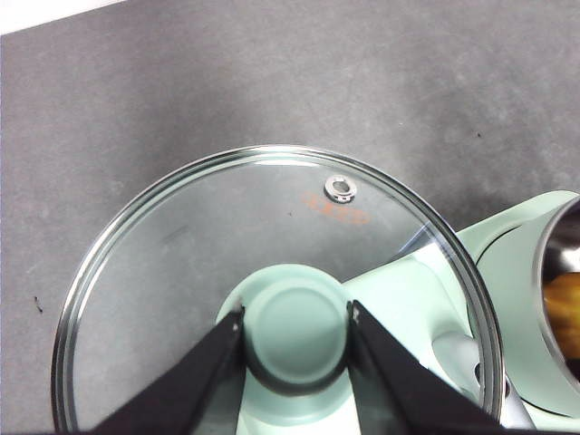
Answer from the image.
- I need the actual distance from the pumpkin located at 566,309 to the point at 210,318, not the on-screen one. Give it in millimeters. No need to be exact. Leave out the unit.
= 278
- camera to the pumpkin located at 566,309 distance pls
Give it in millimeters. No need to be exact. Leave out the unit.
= 289
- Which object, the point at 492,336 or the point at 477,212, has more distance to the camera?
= point at 477,212
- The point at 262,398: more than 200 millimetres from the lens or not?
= No.
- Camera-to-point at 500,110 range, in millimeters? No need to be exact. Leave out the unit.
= 454
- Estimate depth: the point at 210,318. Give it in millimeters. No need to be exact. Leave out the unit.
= 367
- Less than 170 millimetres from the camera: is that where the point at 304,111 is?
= No.
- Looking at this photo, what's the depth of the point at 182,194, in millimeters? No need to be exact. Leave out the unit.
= 157
